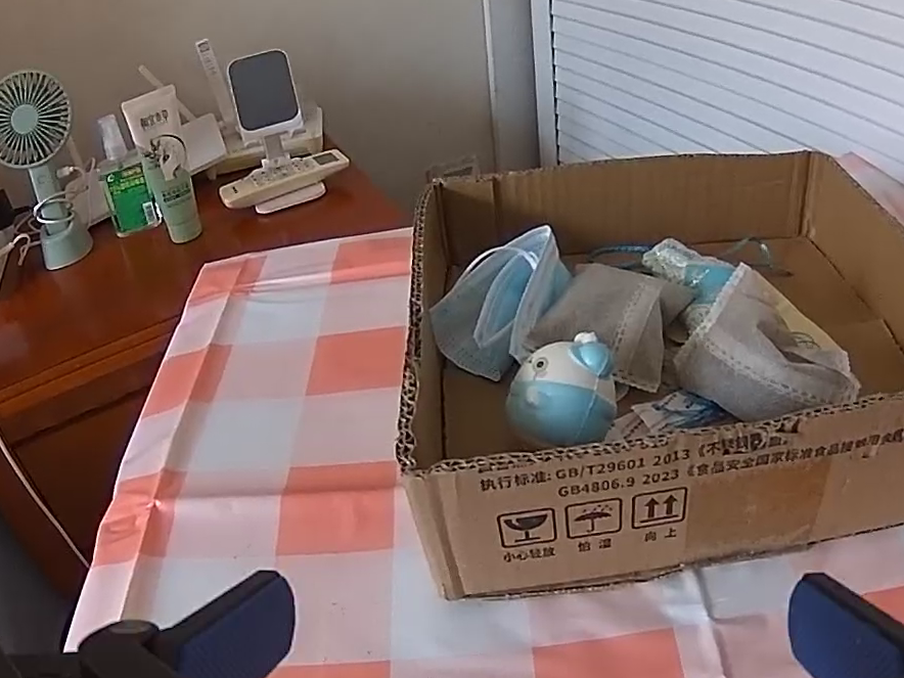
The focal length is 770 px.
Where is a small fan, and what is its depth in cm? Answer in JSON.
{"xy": [25, 110], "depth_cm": 58.4}
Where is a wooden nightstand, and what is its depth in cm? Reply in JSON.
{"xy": [70, 346], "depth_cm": 55.2}
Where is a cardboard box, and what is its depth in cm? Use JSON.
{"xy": [507, 522], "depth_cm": 26.1}
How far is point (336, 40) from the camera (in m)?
0.89
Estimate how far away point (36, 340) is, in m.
0.56
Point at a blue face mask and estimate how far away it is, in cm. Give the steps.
Position in the image: (485, 318)
Edges: (453, 362), (556, 244)
Span in pixels = sqrt((556 - 453)^2 + (362 - 244)^2) = 157 px
Real span: about 7.6 cm
Distance from the camera = focal length * real span / span in pixels = 770 * 7.6 / 157 = 37.3 cm
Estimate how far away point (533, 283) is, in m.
0.35
